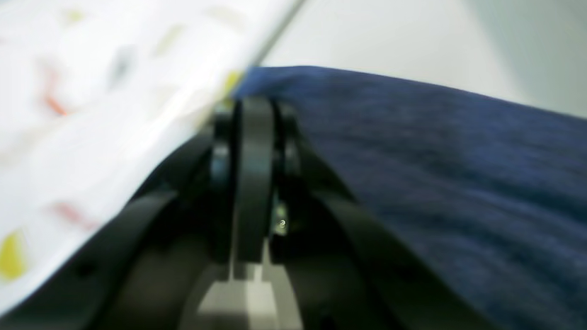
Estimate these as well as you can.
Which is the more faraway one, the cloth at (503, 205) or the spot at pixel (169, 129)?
The cloth at (503, 205), I'd say.

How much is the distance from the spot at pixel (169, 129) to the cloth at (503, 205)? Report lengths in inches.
~5.0 inches

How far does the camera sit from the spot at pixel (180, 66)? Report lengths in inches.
Estimated at 5.3 inches.

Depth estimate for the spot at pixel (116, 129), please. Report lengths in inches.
About 5.1 inches.

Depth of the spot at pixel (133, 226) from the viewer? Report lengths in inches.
I'd estimate 2.8 inches.

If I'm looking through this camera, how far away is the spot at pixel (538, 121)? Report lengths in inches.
6.4 inches, roughly.

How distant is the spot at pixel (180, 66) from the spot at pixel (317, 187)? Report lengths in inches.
Approximately 3.1 inches.

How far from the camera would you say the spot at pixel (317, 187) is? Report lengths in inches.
Close to 3.4 inches.

